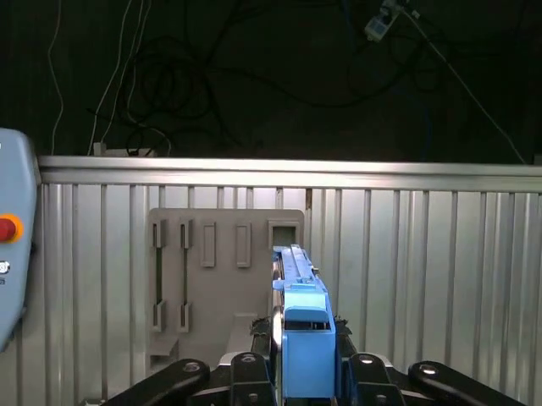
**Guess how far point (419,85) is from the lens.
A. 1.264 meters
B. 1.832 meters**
A.

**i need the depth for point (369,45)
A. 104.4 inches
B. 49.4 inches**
B.

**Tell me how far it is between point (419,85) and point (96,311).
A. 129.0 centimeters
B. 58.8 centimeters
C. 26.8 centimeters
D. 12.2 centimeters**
A.

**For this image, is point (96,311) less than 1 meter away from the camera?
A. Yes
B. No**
A.

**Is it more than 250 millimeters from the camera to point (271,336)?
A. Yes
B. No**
B.

